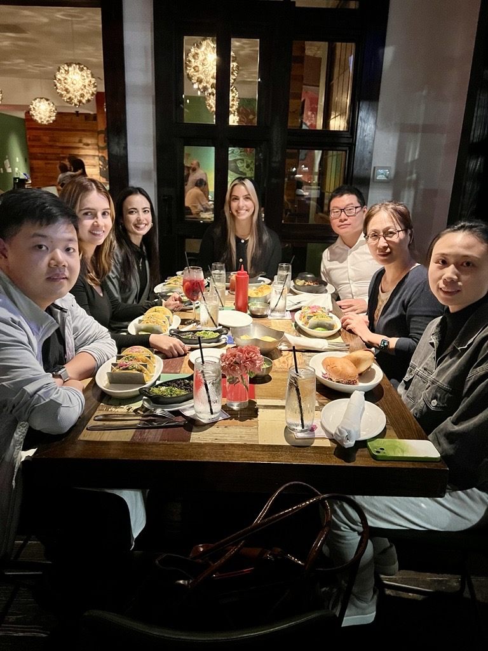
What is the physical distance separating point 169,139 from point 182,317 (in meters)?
1.97

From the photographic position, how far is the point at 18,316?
1.27 m

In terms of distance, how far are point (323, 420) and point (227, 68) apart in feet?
9.87

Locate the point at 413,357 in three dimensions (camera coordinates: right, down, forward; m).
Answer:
(0.61, 0.12, 1.70)

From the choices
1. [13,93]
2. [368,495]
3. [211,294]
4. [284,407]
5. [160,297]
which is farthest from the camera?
[13,93]

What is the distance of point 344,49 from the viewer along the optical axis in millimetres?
3553

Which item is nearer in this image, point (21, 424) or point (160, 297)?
point (21, 424)

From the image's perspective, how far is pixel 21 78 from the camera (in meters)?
8.47

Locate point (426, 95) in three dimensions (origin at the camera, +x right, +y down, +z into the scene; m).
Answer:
(1.39, -1.76, 3.63)

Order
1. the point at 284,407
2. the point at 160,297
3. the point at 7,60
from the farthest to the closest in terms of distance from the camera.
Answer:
the point at 7,60 > the point at 160,297 > the point at 284,407

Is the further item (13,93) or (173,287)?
(13,93)

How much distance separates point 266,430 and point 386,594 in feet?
3.06

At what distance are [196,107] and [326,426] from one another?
3.10 meters

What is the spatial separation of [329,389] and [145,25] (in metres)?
3.27

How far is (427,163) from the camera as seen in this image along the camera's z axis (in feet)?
12.4

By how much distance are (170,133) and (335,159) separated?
130cm

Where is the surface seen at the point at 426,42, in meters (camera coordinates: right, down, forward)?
(1.36, -2.10, 3.53)

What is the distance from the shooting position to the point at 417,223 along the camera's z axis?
3955 mm

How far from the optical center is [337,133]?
3.64m

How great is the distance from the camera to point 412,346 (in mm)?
1996

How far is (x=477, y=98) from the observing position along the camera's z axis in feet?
9.56

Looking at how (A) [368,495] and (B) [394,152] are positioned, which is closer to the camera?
(A) [368,495]

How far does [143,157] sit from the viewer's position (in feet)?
12.2
